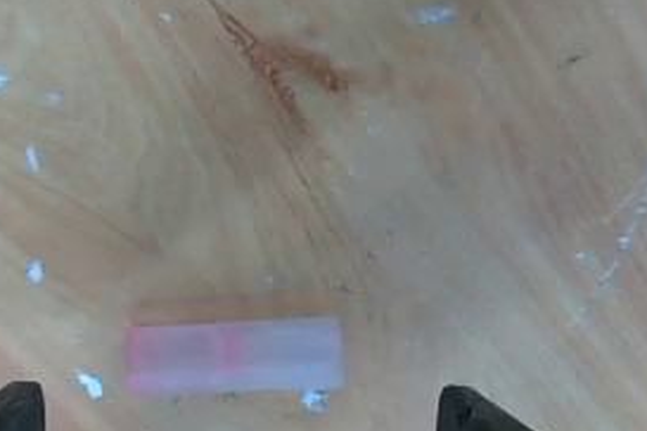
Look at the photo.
Operator: Whats the length of the pen cap at pixel x=233, y=356
Options: 41 millimetres | 182 millimetres | 384 millimetres | 86 millimetres
Robot: 41 millimetres
Operator: What's the depth of the pen cap at pixel x=233, y=356 in this frame?
Options: 104 millimetres | 290 millimetres | 486 millimetres | 174 millimetres
Robot: 174 millimetres
